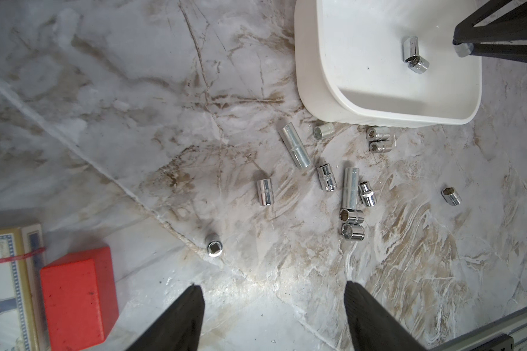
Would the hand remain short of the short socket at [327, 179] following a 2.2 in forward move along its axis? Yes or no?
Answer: Yes.
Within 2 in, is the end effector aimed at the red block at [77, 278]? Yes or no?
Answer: No.
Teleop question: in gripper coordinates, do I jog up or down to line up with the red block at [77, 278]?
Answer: Go down.
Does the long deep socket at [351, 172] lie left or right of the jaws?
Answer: Pretty sure it's right.
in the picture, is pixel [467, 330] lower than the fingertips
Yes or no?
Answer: Yes.
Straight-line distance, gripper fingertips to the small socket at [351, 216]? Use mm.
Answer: About 167 mm straight-line.
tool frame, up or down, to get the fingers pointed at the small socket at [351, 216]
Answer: The gripper should go down.
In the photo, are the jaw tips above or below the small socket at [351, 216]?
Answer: The jaw tips appear below the small socket at [351, 216] in the photo.
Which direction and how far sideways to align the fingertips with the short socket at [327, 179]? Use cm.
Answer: For the short socket at [327, 179]: 6.0 cm right.
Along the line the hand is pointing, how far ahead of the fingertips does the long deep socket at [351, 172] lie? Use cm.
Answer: Still 15.8 cm.
